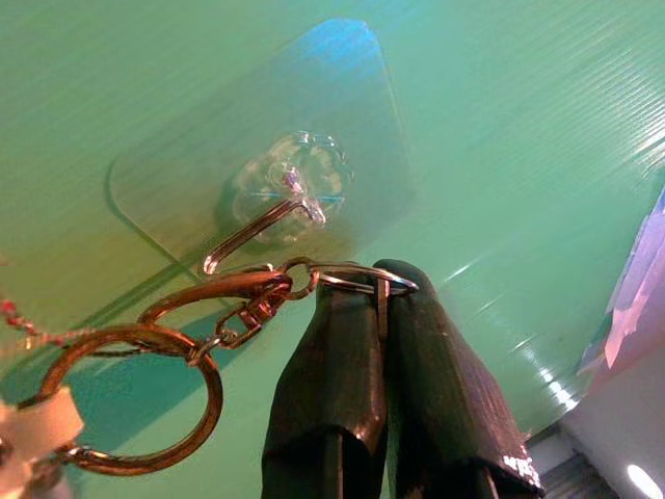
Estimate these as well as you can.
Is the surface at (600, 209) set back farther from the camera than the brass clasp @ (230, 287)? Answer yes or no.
yes

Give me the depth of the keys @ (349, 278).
It's about 9.2 cm away.

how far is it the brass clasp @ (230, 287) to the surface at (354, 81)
About 5.2 cm apart.

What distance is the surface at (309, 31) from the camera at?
Roughly 8.0 cm from the viewpoint.

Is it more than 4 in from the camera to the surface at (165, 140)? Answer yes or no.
no

